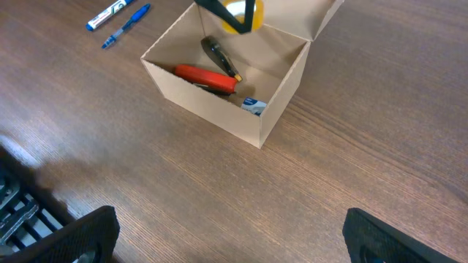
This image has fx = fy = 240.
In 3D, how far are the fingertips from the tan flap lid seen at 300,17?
Approx. 13.1 in.
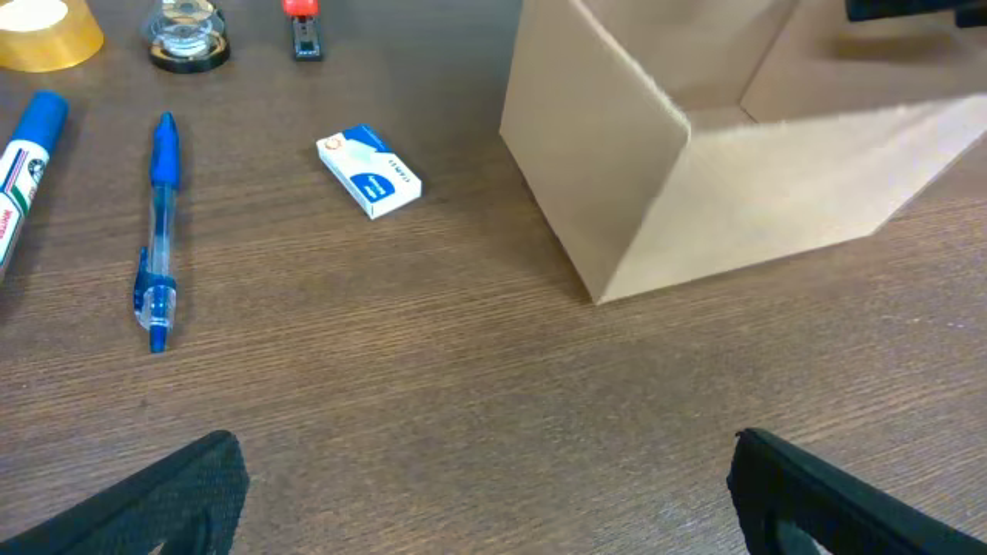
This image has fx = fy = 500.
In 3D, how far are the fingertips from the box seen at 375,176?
Approx. 7.4 in.
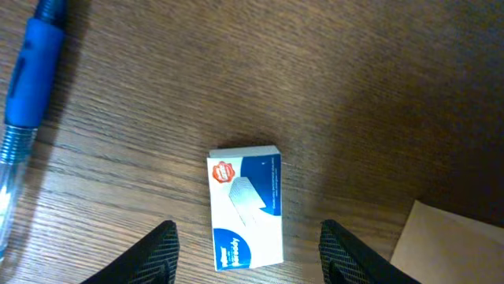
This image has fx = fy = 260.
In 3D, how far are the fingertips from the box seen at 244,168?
Approx. 1.0 in.
